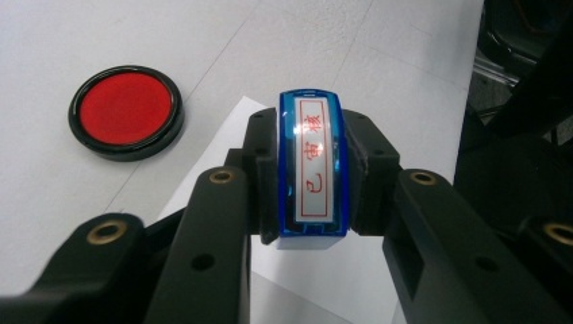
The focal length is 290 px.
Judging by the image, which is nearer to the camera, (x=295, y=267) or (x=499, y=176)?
(x=295, y=267)

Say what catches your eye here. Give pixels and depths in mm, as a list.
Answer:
- red-lettered label (312,172): 84 mm

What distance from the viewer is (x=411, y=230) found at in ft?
0.226

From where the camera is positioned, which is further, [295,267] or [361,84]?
[361,84]

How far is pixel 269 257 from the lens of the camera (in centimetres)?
17.3

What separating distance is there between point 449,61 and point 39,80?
32.5 centimetres

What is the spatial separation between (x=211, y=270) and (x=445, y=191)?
58 mm

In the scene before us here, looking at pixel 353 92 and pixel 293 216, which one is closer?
pixel 293 216

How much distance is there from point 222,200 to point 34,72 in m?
0.224

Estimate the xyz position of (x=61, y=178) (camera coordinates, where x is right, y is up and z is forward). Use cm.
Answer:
(-13.7, -1.0, 17.7)

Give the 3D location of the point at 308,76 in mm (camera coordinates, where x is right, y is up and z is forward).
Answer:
(18, 69, 234)

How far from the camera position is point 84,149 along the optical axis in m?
0.187

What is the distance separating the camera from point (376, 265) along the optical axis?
0.588 feet

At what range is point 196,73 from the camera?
0.221m

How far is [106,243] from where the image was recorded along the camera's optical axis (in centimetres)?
5.7

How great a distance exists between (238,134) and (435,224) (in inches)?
6.31

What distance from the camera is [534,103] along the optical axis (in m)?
0.340

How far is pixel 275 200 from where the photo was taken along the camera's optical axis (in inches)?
3.35
